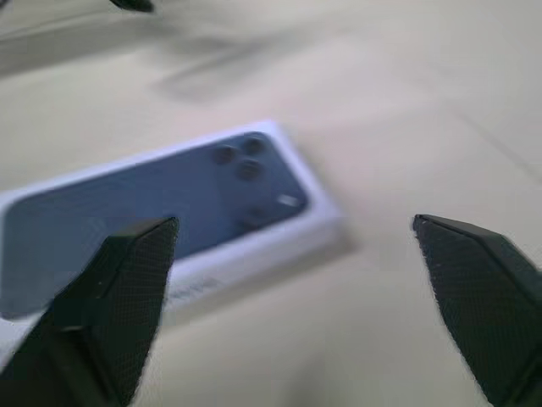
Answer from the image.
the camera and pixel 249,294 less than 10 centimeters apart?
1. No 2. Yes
1

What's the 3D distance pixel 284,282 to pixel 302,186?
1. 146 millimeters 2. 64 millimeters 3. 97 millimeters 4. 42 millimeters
2

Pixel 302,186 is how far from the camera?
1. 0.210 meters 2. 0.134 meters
1

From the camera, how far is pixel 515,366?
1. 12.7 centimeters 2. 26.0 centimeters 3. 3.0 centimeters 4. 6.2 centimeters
4

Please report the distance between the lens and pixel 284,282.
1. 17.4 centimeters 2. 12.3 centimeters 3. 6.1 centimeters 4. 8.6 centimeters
1

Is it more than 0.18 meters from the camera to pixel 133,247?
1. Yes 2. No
2

